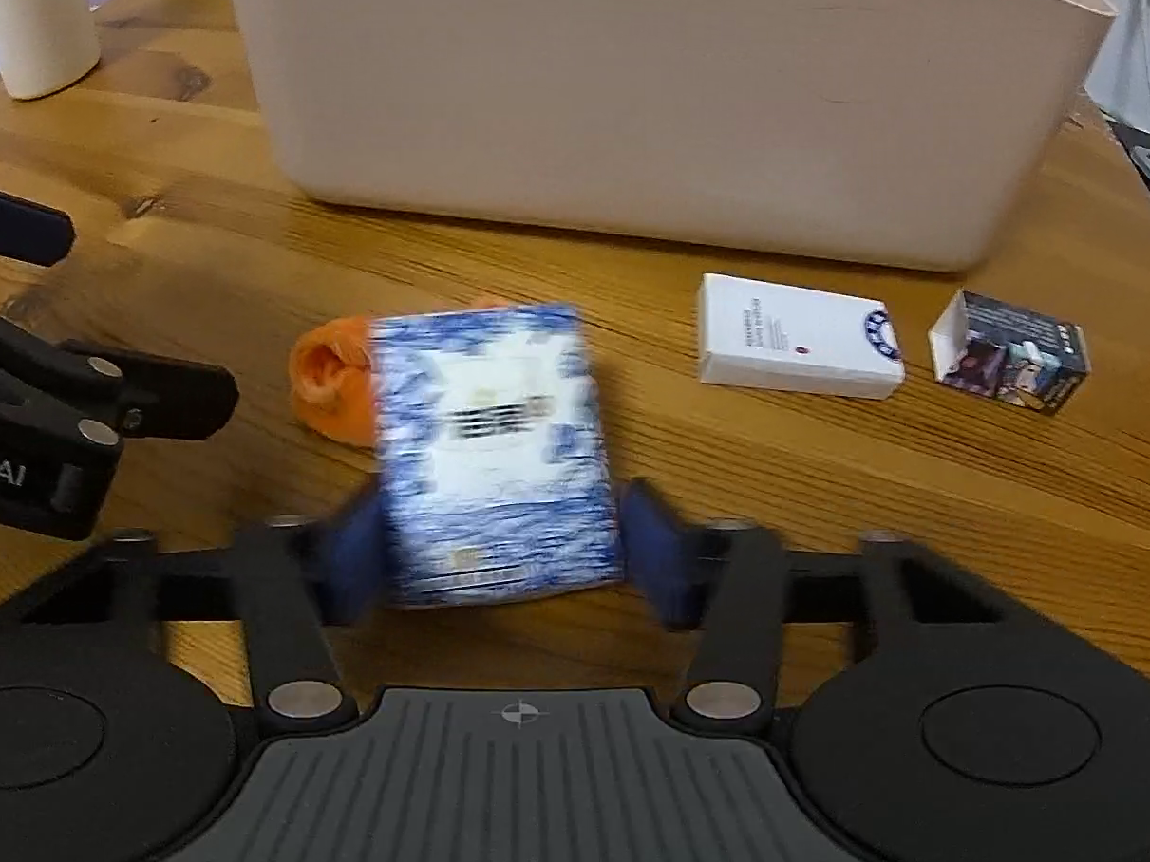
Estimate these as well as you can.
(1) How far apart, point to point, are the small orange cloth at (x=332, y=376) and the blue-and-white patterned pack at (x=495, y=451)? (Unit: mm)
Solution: 54 millimeters
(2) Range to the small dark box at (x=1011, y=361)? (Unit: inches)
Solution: 6.7 inches
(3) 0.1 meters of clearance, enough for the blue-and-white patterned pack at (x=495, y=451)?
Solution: yes
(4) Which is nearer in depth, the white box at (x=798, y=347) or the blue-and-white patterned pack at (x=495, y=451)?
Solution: the blue-and-white patterned pack
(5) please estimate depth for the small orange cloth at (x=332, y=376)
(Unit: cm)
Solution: 16.3 centimeters
